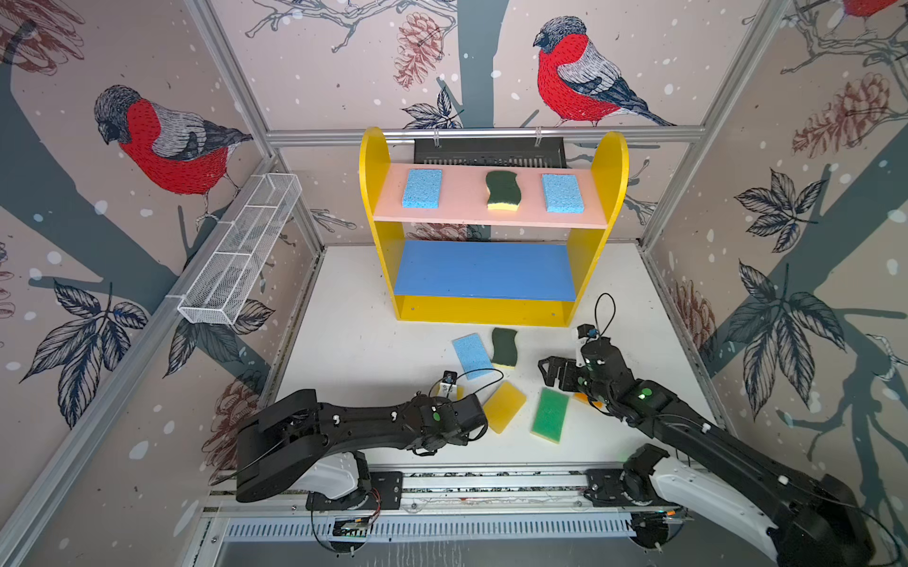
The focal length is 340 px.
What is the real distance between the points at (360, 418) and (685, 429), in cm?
48.7
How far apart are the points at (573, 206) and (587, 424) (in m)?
0.527
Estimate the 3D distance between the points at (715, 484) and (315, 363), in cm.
90.7
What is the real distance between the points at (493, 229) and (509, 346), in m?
0.459
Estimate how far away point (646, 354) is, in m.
0.958
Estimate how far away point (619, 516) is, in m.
0.717
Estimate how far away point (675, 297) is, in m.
1.116
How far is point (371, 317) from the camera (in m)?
1.053
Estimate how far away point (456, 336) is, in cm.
98.7
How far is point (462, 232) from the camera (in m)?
1.250
